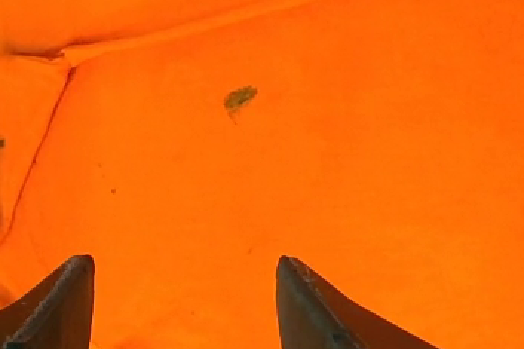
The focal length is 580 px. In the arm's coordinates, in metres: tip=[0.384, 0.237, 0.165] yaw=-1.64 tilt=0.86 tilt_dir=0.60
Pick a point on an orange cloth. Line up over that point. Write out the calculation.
Orange cloth: at (189, 74)
Going straight down, the gripper lands at: (376, 174)
Offset right in the image ≈ -0.102 m
Offset up in the image ≈ 0.044 m
Image right, in the arm's axes = (cos(yaw), sin(yaw)) = (cos(-1.64), sin(-1.64)) = (-0.069, -0.998)
Image up, in the arm's axes = (-sin(yaw), cos(yaw)) = (0.998, -0.069)
Move = offset right · image right + offset up · image up = -0.102 · (-0.069, -0.998) + 0.044 · (0.998, -0.069) = (0.051, 0.099) m
Goal = tip + move = (0.384, 0.237) + (0.051, 0.099) = (0.435, 0.336) m
Distance to move = √(0.051² + 0.099²) = 0.111 m
Lined up to begin with (within 0.02 m)? 0.111 ≥ 0.02, so no
